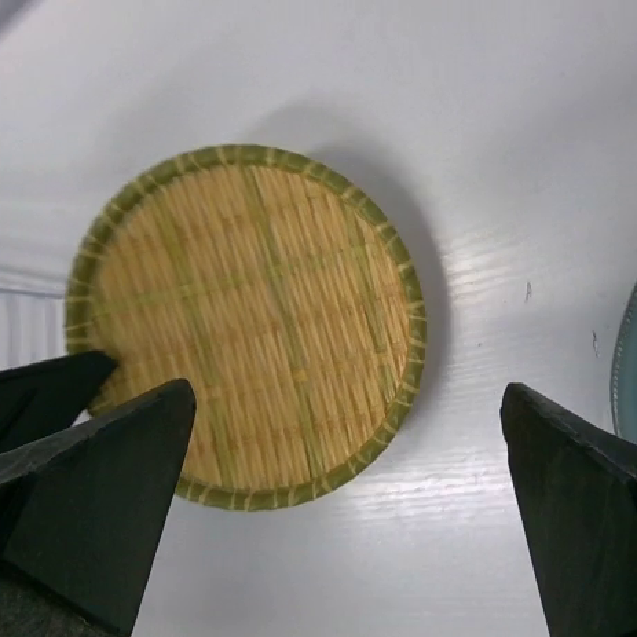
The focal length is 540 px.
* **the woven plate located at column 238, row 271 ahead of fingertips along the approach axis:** 0.117 m
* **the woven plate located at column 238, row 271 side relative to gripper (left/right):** left
